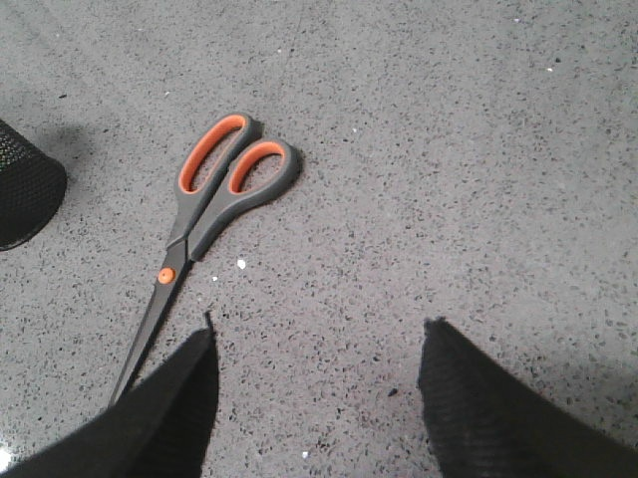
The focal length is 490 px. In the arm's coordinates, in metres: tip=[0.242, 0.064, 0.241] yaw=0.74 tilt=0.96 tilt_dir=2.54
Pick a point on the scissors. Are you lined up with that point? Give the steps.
Scissors: pixel (206, 208)
Spot straight below the gripper: (412, 440)
Offset right in the picture: about -0.108 m
Offset up in the picture: about 0.139 m
Picture right, in the arm's axes = (cos(yaw), sin(yaw)) = (cos(0.74), sin(0.74)) = (0.738, 0.674)
Picture up, in the arm's axes = (-sin(yaw), cos(yaw)) = (-0.674, 0.738)
Move = offset right * picture right + offset up * picture up = -0.108 * (0.738, 0.674) + 0.139 * (-0.674, 0.738) = (-0.173, 0.030) m
New position = tip + move = (0.242, 0.064) + (-0.173, 0.030) = (0.069, 0.094) m
Distance to move = sqrt((-0.173)^2 + 0.030^2) = 0.176 m
Lined up (within 0.02 m)? 0.176 >= 0.02, so no
